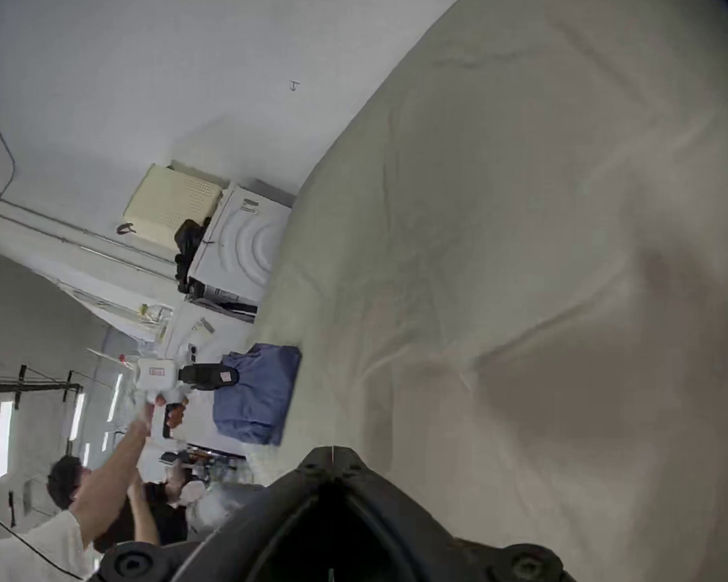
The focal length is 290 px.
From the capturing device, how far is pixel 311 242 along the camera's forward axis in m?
0.671

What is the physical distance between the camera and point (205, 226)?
3.905ft

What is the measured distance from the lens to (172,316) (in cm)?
98.8

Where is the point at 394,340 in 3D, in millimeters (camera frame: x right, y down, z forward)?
(28, 45, 258)

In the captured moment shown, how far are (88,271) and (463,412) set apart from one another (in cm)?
245.8

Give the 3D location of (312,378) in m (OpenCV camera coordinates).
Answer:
(-0.072, 0.123, 0.386)

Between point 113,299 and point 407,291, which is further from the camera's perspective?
point 113,299

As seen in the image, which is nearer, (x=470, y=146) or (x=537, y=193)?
(x=537, y=193)

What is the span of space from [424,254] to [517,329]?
0.129 metres

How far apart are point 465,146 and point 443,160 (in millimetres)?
34

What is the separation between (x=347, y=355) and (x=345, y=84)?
3.392ft

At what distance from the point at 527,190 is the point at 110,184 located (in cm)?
240.1

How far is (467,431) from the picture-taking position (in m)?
0.158

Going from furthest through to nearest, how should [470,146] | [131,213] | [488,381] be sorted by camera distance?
[131,213] > [470,146] > [488,381]

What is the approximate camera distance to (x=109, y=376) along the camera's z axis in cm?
254.9

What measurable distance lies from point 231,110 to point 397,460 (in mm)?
1398

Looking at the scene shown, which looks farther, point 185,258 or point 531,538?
point 185,258

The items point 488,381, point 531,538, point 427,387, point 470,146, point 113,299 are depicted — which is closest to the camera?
point 531,538

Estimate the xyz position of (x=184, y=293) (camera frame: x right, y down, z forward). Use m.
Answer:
(-0.798, -0.006, 1.115)

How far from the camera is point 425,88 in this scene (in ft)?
1.369

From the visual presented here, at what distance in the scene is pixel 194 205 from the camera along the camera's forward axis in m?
1.276

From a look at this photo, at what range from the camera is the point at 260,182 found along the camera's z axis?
145.1 centimetres

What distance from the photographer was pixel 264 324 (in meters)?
0.815
